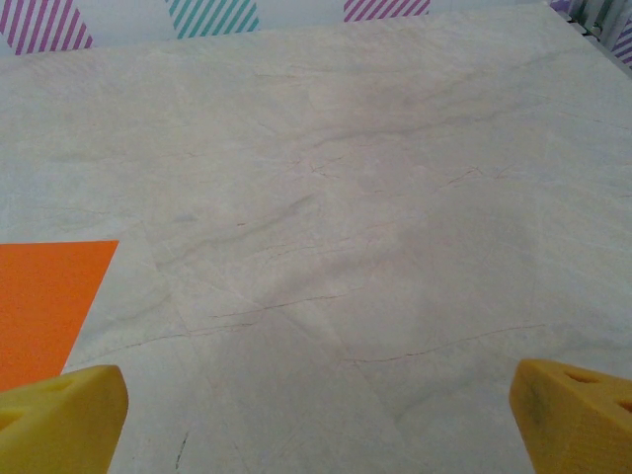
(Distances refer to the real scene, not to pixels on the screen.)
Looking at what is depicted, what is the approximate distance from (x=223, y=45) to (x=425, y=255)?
0.295 meters

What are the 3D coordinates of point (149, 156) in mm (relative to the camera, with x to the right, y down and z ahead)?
(-111, -56, 265)

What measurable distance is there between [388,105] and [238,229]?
154 mm

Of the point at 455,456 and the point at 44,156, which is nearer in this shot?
the point at 455,456

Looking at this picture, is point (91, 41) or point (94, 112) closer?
point (94, 112)

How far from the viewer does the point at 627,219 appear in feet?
0.672

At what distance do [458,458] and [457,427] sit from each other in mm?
11

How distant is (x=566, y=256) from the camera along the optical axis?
192mm

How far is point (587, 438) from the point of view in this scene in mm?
69

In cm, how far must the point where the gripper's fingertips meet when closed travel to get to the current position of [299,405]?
6.9

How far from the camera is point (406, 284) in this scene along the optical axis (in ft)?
0.615

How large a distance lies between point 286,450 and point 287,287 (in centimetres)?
7.2

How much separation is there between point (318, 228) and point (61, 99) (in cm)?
26.5

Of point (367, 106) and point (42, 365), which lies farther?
point (367, 106)

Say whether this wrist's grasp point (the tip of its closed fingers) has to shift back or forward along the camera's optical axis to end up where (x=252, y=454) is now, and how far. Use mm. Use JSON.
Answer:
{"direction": "forward", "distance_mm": 51}

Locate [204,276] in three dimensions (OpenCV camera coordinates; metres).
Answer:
(-0.054, 0.020, 0.198)

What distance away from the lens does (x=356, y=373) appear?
16.1 cm

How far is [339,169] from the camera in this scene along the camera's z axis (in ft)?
0.803

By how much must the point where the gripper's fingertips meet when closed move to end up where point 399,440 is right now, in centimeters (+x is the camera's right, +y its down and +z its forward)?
(3.1, 4.1, 5.1)

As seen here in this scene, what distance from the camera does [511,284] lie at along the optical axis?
0.603ft

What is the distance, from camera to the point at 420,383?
15.7 cm

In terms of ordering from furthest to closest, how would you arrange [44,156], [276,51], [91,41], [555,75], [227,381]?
[91,41] → [276,51] → [555,75] → [44,156] → [227,381]

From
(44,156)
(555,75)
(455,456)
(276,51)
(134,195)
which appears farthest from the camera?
(276,51)

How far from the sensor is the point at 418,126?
268mm

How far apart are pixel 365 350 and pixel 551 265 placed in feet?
0.339

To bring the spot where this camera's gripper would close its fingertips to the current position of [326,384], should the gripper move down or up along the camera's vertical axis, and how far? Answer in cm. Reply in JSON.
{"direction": "down", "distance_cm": 2.5}

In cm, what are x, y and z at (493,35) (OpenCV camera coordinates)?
(16.6, -18.6, 35.2)
